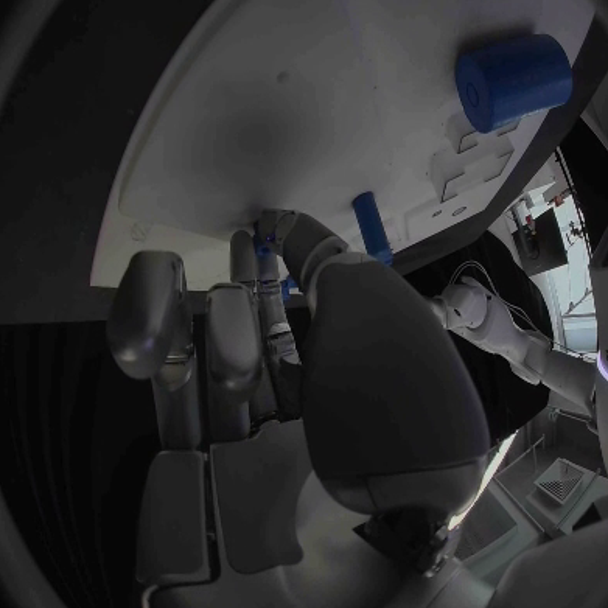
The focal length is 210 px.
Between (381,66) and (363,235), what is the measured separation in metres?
0.083

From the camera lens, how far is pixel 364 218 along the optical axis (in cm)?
12.9

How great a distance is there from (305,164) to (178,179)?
0.186ft

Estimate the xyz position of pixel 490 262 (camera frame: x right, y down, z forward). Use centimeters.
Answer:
(124.9, -21.7, 104.6)

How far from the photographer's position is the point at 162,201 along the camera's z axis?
7.5cm

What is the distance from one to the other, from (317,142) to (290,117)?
1.9 centimetres

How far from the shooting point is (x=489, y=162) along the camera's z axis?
110mm

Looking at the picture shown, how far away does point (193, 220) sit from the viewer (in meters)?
0.096

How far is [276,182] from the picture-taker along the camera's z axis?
95mm

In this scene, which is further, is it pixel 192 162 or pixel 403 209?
pixel 403 209

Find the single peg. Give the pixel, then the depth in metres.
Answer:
(370,226), 0.127 metres

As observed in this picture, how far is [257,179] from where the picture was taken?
0.089 metres

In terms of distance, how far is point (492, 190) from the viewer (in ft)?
0.674

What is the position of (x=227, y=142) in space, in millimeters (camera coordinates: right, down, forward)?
(-29, -47, 65)

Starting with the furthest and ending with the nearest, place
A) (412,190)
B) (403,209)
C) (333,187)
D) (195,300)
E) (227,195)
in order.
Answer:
(195,300) → (403,209) → (412,190) → (333,187) → (227,195)

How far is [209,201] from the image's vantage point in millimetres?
89

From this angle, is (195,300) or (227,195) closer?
(227,195)

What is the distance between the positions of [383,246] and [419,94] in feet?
0.249
